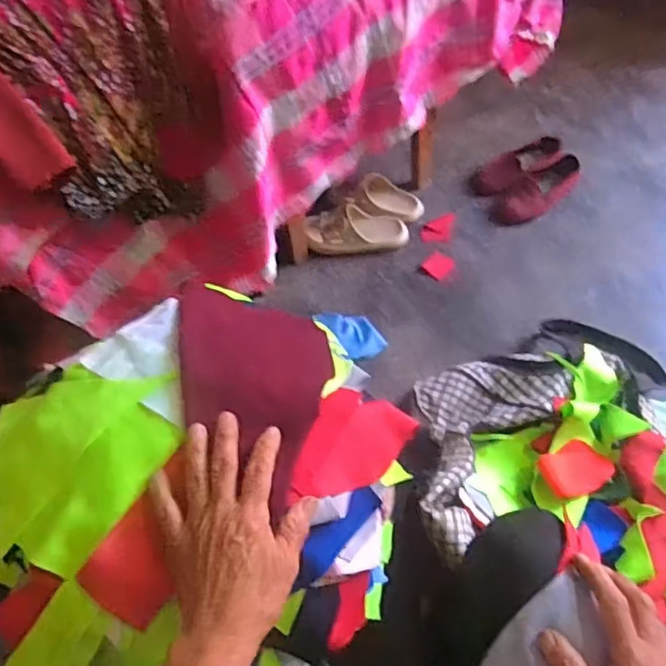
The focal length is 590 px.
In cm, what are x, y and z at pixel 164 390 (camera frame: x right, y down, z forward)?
(-14.2, 4.8, 49.9)

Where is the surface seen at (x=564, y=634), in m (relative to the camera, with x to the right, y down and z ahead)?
(0.169, 0.221, 0.433)

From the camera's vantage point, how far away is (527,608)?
0.458 metres

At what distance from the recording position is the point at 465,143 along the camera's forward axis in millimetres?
1492

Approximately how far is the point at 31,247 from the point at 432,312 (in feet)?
2.360

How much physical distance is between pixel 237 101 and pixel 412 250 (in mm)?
575

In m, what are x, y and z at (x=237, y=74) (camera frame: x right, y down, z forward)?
(-0.122, -0.330, 0.758)

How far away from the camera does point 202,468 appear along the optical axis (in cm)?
44.6

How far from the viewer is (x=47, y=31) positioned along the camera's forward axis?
0.696 metres

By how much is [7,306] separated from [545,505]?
1.023 metres

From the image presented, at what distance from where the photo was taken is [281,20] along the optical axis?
0.759m

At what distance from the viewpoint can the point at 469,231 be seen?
1.292 meters

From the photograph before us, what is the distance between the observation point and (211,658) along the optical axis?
0.364m

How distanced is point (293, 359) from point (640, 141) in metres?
1.333

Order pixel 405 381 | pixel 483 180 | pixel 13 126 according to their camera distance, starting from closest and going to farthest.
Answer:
pixel 13 126
pixel 405 381
pixel 483 180

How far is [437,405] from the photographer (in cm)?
98.5

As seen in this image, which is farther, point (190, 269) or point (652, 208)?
point (652, 208)

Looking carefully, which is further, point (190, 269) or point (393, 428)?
point (190, 269)

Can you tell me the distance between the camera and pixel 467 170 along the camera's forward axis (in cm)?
145.4

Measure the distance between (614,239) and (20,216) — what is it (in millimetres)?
1156

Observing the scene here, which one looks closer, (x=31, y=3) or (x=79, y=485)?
(x=79, y=485)

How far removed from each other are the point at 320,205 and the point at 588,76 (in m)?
0.958

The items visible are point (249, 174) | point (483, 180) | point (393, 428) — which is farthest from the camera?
point (483, 180)
